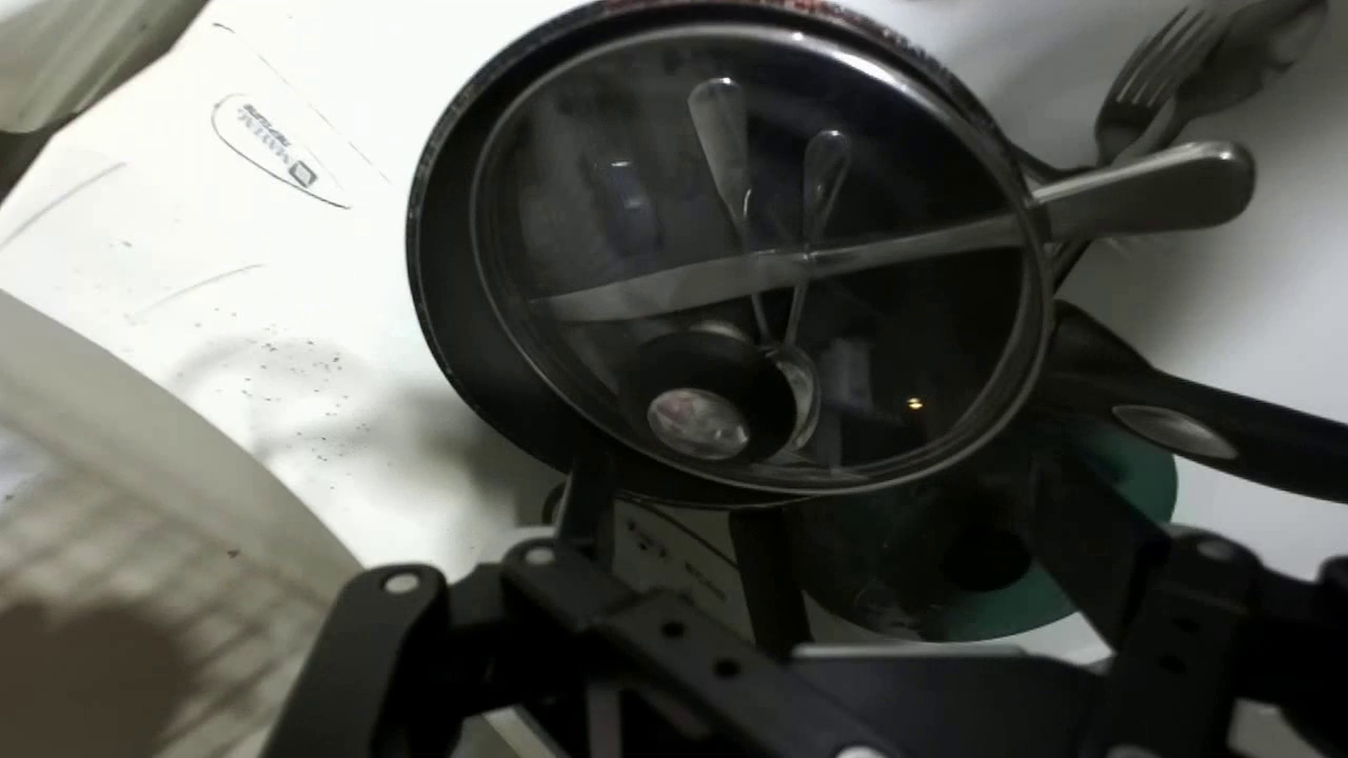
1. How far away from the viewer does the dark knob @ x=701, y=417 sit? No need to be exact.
It's 9 in away.
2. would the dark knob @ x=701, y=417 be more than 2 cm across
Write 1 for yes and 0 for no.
1
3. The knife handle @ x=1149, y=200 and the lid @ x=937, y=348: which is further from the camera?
The farther one is the lid.
